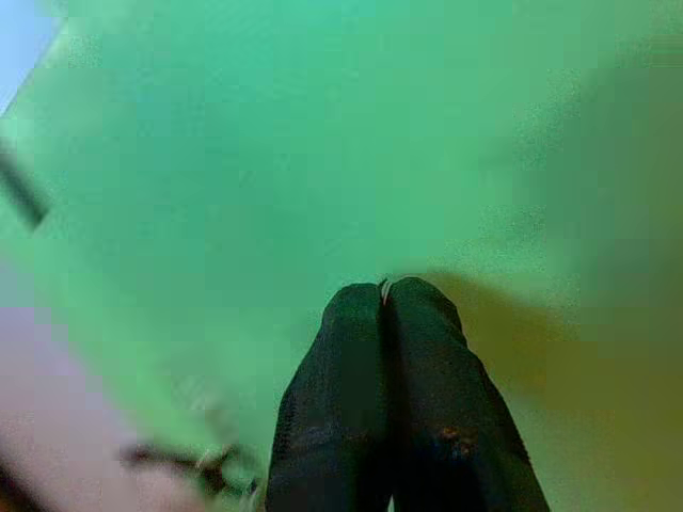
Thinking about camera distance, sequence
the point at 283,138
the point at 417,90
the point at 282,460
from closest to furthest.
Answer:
the point at 282,460 < the point at 417,90 < the point at 283,138

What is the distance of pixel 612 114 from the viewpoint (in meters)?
0.076

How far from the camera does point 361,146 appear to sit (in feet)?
0.336

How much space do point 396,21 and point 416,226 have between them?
0.045 metres

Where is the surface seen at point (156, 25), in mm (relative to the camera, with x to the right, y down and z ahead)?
(-49, -60, 114)

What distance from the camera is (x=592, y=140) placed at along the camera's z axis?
7.9 cm

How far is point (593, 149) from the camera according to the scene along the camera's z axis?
0.080 m

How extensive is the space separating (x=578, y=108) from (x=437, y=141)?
0.089 feet

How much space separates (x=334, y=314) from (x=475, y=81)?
5.3cm

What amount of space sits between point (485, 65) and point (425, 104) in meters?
0.014

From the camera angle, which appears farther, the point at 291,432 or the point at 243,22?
the point at 243,22

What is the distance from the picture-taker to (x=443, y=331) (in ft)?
0.246

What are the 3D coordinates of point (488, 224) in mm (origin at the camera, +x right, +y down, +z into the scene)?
(33, -6, 97)

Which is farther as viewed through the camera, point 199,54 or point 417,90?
point 199,54

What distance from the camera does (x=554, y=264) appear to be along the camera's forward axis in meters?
0.095

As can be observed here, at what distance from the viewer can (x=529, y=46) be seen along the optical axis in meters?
0.077

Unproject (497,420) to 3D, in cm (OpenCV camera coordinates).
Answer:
(2.2, 2.4, 6.1)

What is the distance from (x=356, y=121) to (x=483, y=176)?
3.1 centimetres

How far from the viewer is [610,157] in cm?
7.9

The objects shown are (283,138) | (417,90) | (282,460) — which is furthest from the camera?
(283,138)

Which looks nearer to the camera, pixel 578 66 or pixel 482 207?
pixel 578 66

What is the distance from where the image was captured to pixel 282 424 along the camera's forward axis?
2.54 inches

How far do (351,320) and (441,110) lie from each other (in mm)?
47
